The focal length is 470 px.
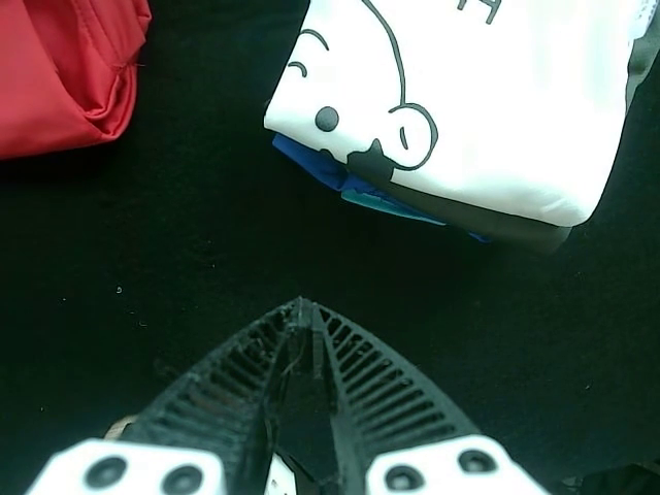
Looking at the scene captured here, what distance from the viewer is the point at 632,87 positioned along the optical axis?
0.218 meters

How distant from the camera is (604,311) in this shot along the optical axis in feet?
1.010

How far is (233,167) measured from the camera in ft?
0.863

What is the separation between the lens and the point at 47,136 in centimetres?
22.9

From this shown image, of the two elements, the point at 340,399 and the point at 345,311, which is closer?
the point at 340,399

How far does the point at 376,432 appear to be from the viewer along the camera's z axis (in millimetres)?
88

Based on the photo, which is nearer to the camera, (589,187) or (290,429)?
(589,187)

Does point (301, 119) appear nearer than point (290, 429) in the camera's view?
Yes

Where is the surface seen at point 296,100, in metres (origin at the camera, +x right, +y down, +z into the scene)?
(-0.012, -0.059, 0.198)

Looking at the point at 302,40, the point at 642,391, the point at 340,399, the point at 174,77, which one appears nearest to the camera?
the point at 340,399

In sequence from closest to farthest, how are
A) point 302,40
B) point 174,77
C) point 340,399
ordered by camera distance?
1. point 340,399
2. point 302,40
3. point 174,77

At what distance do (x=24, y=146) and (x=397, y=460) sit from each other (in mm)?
239

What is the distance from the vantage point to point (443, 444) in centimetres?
8.1

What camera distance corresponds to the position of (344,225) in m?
0.275

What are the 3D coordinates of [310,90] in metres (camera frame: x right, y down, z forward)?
(-0.006, -0.064, 0.197)

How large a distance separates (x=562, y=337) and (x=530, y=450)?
0.257ft

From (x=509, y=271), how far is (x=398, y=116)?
147mm

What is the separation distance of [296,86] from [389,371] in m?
0.136

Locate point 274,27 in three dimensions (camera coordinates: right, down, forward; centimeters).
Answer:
(-2.8, -11.7, 25.8)

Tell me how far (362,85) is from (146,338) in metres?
0.182

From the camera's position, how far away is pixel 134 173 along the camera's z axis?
25.7 cm

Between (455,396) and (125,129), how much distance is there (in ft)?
0.828

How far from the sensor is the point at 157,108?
25.5cm
